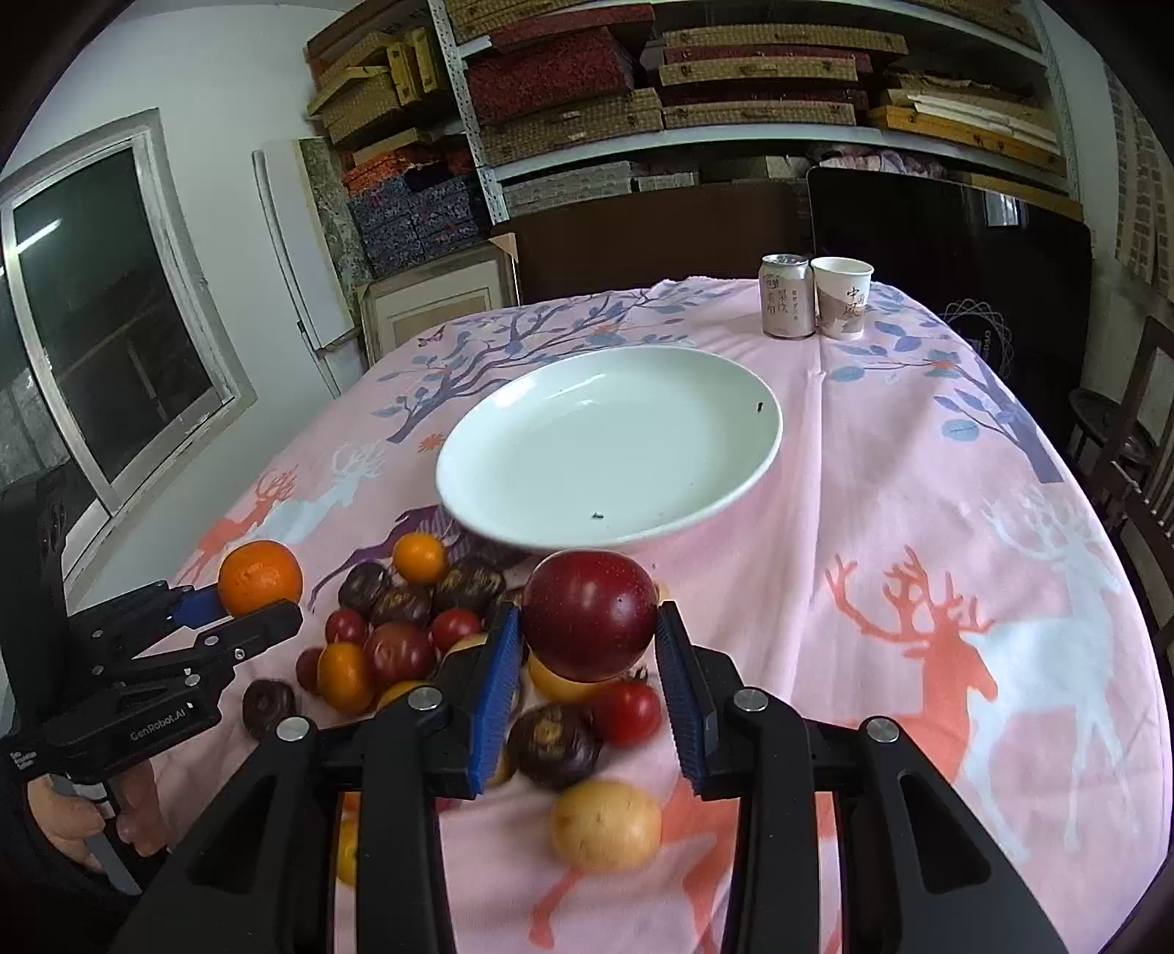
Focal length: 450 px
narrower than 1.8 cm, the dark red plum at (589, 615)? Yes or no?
No
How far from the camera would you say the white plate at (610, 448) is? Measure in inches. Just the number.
13.7
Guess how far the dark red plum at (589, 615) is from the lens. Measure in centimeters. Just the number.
11.1
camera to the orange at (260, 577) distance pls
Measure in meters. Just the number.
0.160
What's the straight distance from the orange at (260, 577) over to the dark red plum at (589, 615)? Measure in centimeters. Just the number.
15.5
